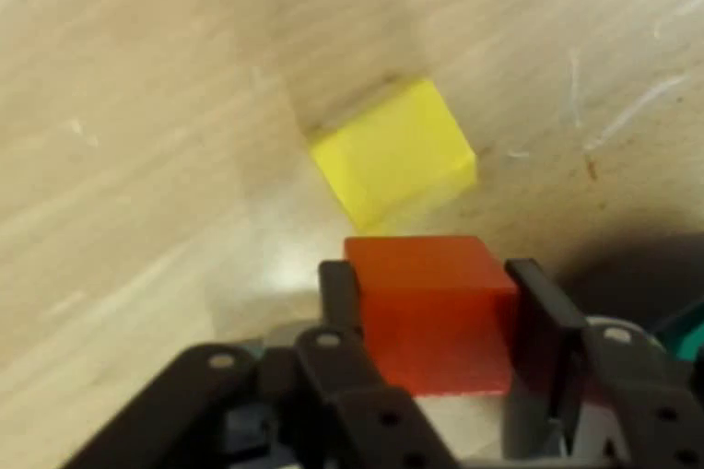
| the yellow block aperture needed | 0.040 metres |
